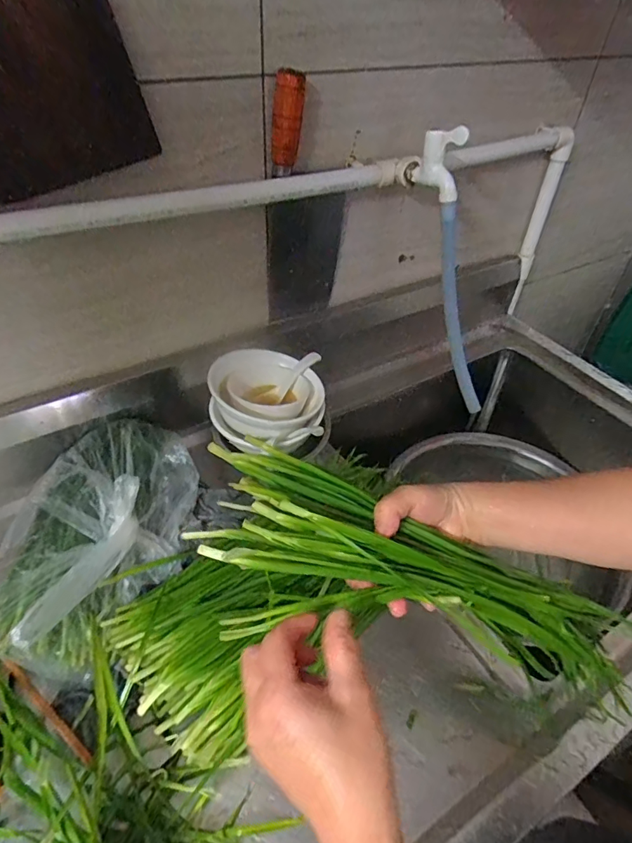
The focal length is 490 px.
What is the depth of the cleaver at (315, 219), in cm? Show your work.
Edge pixels: (295, 69), (295, 317)
Physical size ~ 33.6 cm
Size in the image = 317 - 69 = 248 px
Depth = focal length * physical size / size in the image = 490 * 33.6 / 248 = 66.4 cm
